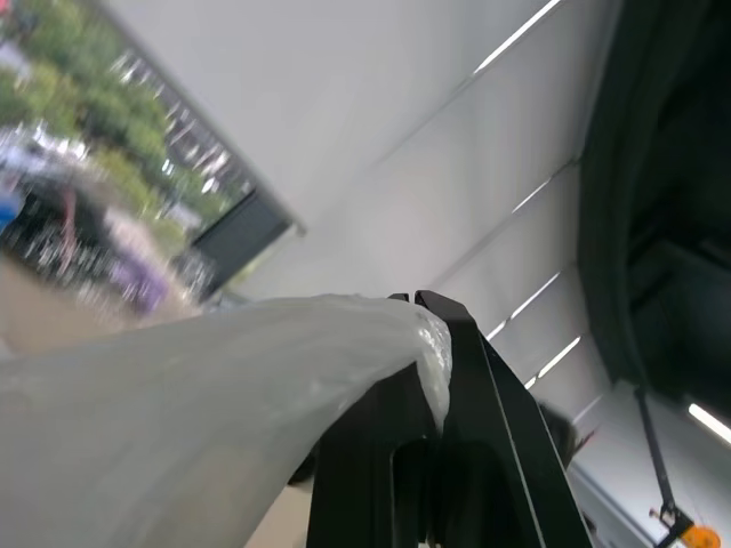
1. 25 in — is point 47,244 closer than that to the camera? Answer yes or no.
Yes.
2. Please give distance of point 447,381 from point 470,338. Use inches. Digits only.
0.4
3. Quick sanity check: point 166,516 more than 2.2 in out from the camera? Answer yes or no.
Yes.
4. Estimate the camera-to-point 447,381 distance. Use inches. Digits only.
2.6
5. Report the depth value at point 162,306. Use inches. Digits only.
23.0
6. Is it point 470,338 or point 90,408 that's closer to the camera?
point 470,338
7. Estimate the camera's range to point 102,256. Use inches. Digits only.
19.5
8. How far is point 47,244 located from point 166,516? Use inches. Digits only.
17.8
